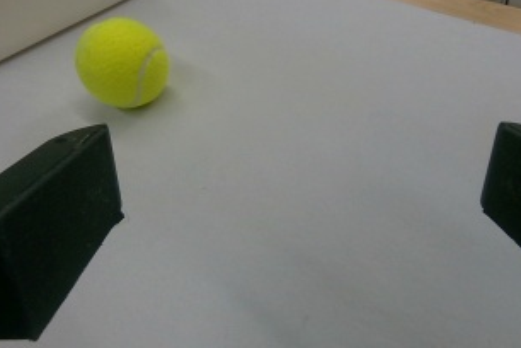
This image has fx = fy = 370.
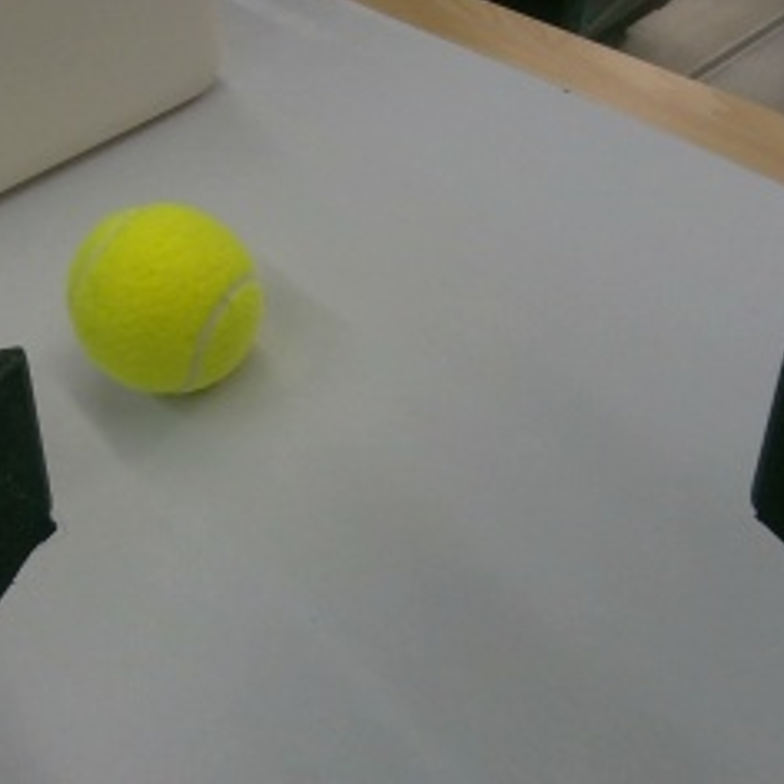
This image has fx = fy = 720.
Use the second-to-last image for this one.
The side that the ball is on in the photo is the left.
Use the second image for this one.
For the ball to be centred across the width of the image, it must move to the right.
